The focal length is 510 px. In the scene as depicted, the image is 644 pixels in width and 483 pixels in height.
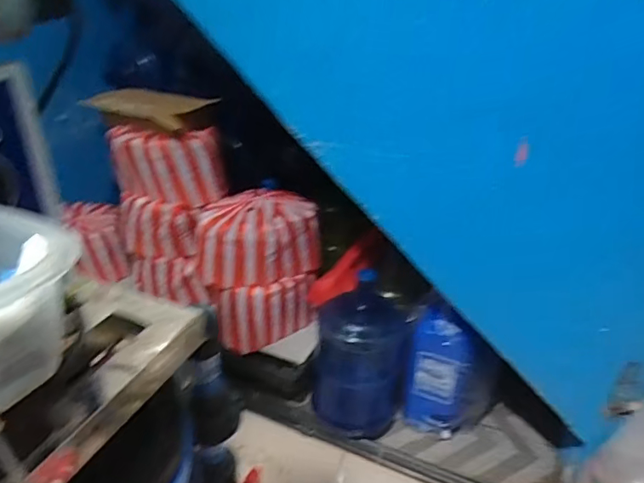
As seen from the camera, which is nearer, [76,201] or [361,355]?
[361,355]

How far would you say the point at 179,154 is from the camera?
1536mm

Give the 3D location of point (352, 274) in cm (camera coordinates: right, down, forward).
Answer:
(9.8, 10.4, 161.1)

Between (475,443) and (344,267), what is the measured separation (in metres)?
0.664

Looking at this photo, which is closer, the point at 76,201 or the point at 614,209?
the point at 614,209

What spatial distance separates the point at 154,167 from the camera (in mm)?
1526

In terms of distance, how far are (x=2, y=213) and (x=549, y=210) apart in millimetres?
1026

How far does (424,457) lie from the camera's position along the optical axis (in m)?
1.472

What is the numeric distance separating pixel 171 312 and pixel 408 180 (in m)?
0.831

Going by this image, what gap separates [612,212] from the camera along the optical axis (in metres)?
1.007

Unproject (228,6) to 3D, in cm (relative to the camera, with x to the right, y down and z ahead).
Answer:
(-19.9, -50.1, 107.7)

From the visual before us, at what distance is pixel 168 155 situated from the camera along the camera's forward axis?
1516 mm

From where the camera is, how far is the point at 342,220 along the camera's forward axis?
1768 millimetres

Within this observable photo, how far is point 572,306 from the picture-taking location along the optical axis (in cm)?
111.1

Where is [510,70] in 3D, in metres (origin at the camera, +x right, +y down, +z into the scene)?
(0.342, -0.312, 0.919)

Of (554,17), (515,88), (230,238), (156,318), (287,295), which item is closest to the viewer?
(156,318)

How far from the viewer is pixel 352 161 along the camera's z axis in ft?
3.638

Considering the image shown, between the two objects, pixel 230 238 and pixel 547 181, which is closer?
pixel 547 181

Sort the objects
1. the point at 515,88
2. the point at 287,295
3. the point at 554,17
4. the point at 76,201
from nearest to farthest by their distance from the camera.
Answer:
1. the point at 554,17
2. the point at 515,88
3. the point at 287,295
4. the point at 76,201

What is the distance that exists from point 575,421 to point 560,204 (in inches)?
20.80

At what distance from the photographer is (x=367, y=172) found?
1112 millimetres

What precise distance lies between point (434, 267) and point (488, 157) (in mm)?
298

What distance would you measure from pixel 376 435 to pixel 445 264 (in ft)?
2.085
